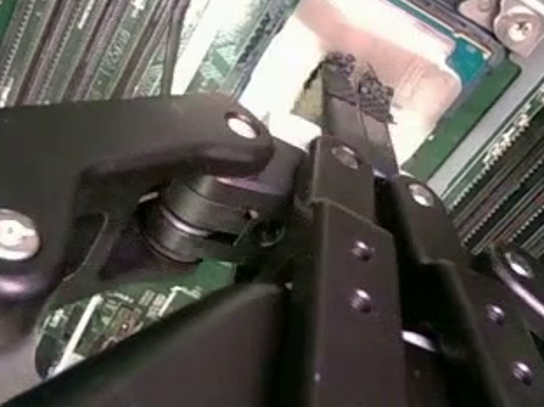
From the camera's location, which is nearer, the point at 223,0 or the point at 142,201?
the point at 142,201

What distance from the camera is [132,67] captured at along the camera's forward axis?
167 mm

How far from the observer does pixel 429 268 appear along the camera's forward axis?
0.343 ft

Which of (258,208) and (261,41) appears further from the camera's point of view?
(261,41)

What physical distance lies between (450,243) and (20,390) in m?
0.074

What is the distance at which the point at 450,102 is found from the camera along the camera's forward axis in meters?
0.159

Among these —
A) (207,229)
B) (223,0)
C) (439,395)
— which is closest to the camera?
(439,395)

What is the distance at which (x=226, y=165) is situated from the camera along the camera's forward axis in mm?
106

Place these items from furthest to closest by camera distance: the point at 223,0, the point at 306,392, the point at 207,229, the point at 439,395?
1. the point at 223,0
2. the point at 207,229
3. the point at 439,395
4. the point at 306,392

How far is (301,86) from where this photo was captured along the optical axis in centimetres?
16.0

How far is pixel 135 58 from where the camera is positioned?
165 mm

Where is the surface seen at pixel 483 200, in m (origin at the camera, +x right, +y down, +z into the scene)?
(0.056, -0.001, 0.181)

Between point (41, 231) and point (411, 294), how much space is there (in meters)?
0.057

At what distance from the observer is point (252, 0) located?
0.155m

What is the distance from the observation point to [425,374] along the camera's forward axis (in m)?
0.089

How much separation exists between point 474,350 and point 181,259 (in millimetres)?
47

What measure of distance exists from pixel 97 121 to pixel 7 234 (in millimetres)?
29

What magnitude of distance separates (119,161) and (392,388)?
0.146ft

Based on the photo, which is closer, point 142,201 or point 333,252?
point 333,252

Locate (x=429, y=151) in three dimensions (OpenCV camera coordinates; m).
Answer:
(0.040, -0.013, 0.174)

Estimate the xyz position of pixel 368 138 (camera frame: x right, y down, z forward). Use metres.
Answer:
(0.019, -0.013, 0.138)

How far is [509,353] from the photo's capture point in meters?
0.088

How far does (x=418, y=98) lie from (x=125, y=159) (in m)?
0.087
